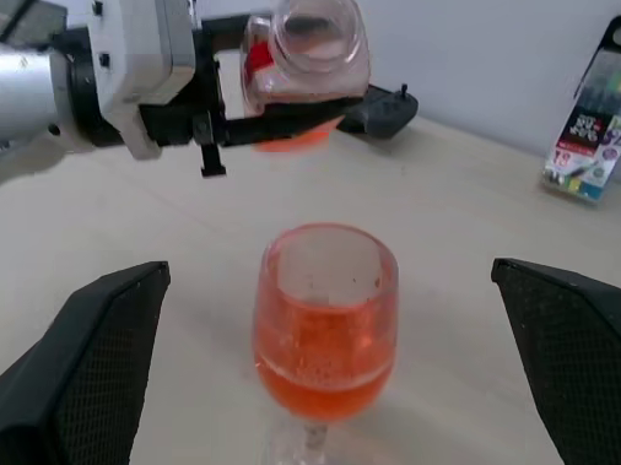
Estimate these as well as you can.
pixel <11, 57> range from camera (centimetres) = 21.9
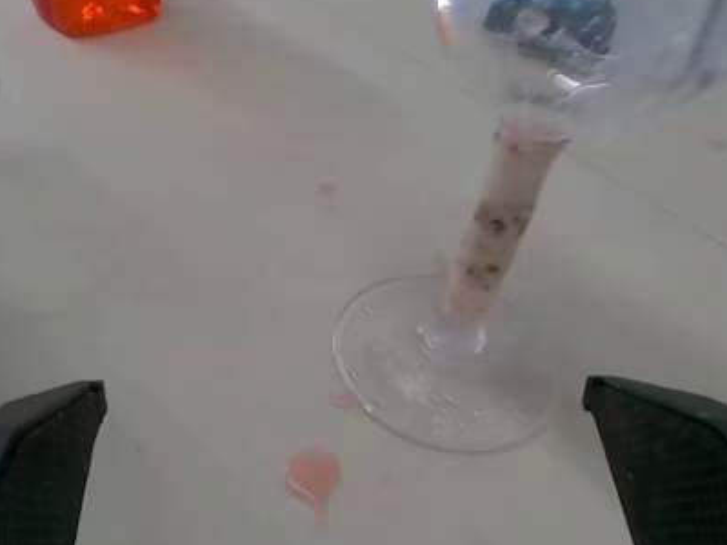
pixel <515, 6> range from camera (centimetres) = 13.2
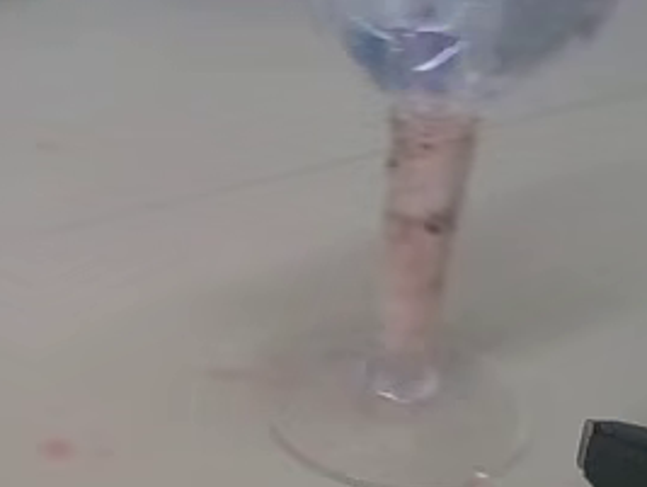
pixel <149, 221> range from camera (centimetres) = 33.0
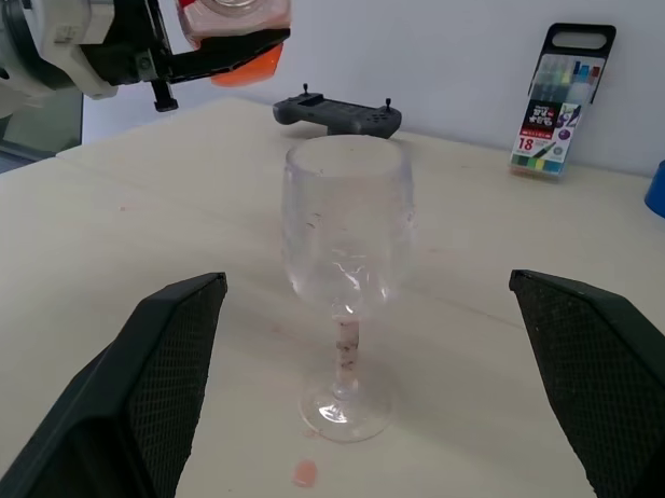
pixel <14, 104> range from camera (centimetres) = 26.2
